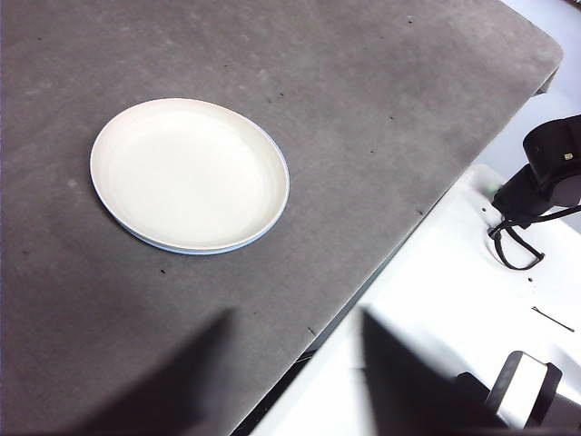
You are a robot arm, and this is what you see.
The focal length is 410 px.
* **far object the surface at <344, 410> vs the surface at <182, 203>:** the surface at <182, 203>
* **the surface at <214, 191> distance from viewpoint:** 18.3 in
* **range to the surface at <448, 349>:** 17.3 in
* **the surface at <419, 395> z distance from camera:** 3.0 in
* **the surface at <366, 272> distance to camera:** 18.4 in
* **sensor-to-surface at <312, 160> distance:** 20.8 in
* **straight-line distance the surface at <182, 203> to the surface at <366, 272>:** 8.6 in
